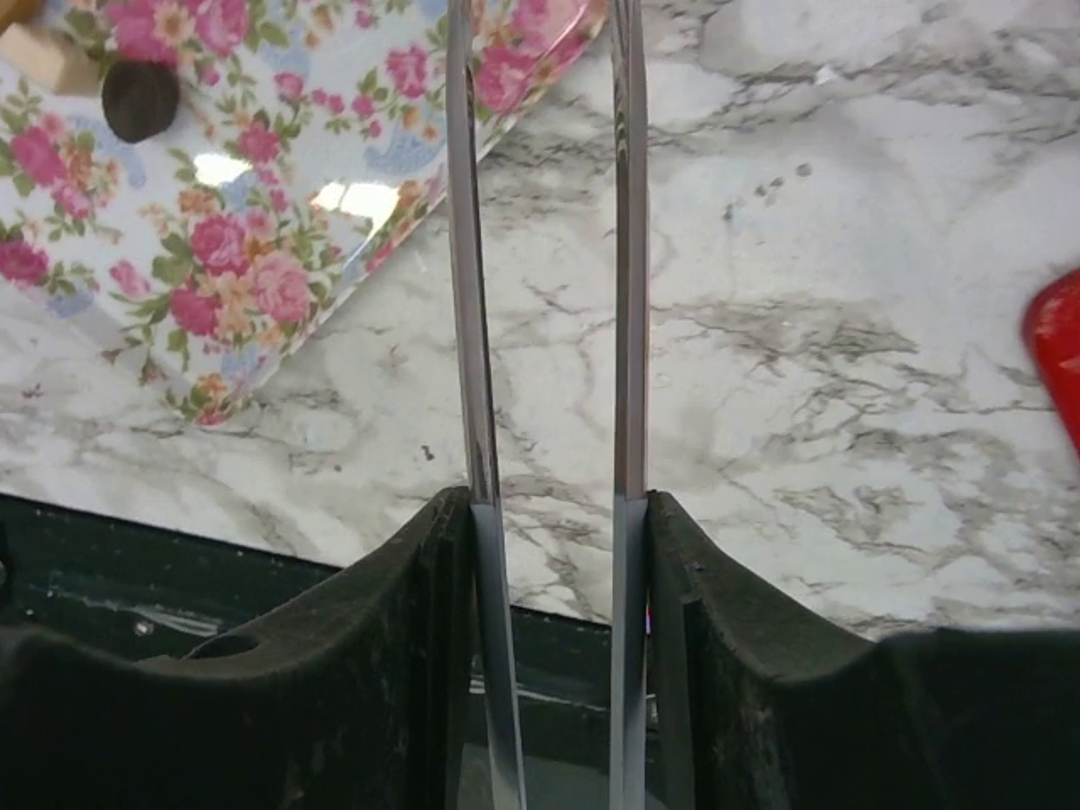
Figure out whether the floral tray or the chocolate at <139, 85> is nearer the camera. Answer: chocolate
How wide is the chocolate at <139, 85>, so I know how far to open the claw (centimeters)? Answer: 2.9
